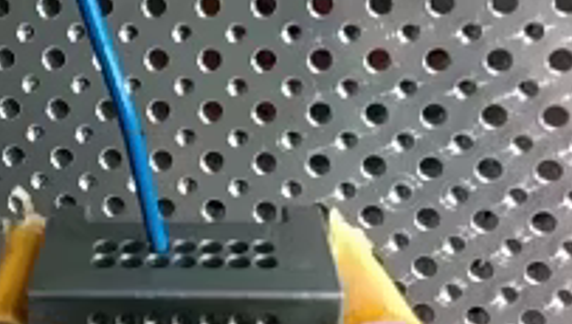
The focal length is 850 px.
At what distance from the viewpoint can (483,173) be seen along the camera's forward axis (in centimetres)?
32.4

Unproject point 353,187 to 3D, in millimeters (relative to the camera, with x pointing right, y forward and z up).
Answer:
(25, 328, -9)

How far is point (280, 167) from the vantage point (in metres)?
0.324

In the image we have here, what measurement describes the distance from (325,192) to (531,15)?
0.312ft

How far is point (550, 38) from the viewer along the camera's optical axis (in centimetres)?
30.2

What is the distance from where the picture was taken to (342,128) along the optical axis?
1.040 feet

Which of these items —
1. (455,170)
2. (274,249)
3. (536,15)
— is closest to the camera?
(274,249)

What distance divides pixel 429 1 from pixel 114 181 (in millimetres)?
136

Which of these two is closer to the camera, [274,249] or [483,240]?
[274,249]

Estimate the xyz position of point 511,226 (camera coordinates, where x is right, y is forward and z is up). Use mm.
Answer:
(82, 328, -24)

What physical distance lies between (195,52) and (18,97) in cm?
7.3

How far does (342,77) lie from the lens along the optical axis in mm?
310

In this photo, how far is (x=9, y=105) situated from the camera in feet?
1.068

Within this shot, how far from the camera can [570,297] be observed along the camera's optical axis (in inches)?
13.32

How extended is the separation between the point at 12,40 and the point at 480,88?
0.172 meters

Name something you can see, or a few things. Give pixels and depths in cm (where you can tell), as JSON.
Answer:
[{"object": "blue cable", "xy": [94, 23]}, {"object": "perforated table", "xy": [486, 52], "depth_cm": 30.5}, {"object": "dark connector", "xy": [184, 274], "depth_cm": 10.7}]

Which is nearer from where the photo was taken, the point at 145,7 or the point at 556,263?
the point at 145,7

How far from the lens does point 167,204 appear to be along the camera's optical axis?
0.337m
